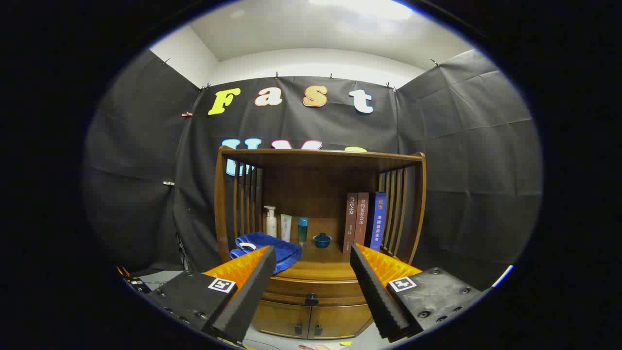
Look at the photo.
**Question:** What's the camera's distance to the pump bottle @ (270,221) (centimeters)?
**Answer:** 61.2 cm

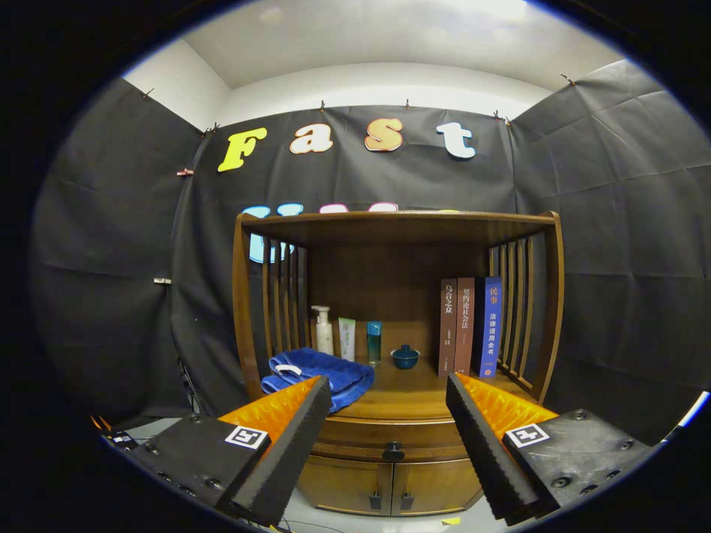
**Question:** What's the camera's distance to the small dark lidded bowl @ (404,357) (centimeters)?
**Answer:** 54.4 cm

